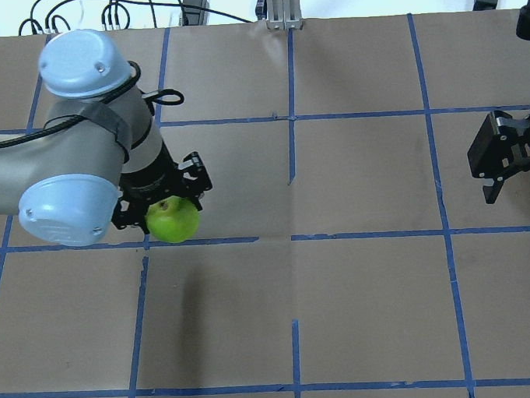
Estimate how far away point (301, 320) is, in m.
0.83
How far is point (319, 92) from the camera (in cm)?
100.0
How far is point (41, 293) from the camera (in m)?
0.87
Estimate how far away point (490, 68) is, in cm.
100.0
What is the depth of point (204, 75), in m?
1.04
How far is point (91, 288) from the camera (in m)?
0.87
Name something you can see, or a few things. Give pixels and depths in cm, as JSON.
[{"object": "aluminium frame post", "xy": [283, 8], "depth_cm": 102.6}, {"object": "black power brick", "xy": [191, 16], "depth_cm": 116.3}]
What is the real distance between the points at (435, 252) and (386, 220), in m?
0.09
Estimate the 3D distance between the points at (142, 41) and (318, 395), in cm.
77.0
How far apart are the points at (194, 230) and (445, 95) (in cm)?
51.2
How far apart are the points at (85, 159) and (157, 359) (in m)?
0.41
